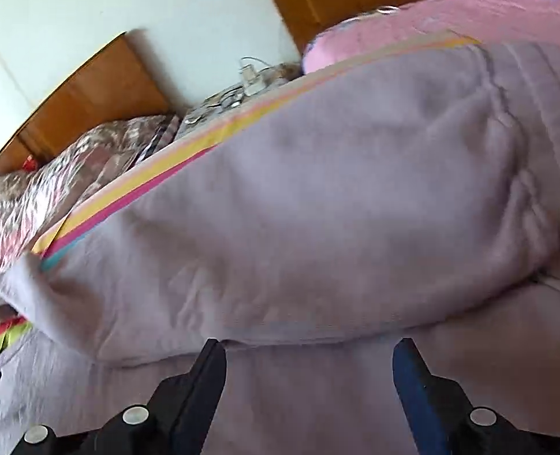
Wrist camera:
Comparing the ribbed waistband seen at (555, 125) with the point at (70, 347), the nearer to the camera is the ribbed waistband seen at (555, 125).
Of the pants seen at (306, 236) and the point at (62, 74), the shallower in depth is the pants seen at (306, 236).
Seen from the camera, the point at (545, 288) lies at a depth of 11 cm.
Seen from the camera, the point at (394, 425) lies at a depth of 11 cm.
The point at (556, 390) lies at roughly 9 cm from the camera.
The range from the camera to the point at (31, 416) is 22 cm.
